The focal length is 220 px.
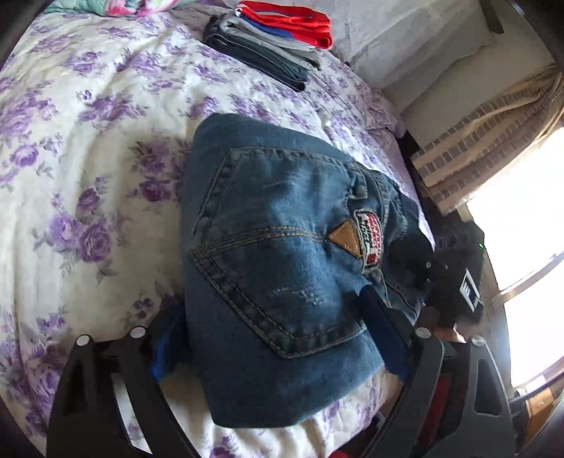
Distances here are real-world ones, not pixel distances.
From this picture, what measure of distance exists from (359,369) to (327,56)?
2.701 ft

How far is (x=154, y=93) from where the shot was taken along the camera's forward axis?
144mm

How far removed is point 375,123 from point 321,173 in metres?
0.827

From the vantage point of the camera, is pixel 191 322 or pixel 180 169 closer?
pixel 191 322

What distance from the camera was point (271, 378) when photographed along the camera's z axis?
64 mm

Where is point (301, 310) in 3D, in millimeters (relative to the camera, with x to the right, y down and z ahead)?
(8, 30, 78)

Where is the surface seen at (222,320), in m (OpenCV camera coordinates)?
(-0.021, 0.033, 0.075)

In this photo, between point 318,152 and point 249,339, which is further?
point 318,152

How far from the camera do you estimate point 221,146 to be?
10.7 cm

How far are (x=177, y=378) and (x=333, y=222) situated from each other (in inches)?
4.52

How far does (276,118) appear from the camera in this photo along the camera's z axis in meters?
0.264

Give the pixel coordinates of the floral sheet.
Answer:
[88, 140]

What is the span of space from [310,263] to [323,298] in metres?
0.016

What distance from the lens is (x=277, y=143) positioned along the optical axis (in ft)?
0.384

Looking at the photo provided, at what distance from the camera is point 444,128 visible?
71.1 cm

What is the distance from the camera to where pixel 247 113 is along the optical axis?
23.0cm

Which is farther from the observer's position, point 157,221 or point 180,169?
point 180,169

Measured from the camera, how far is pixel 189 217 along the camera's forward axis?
3.80 inches
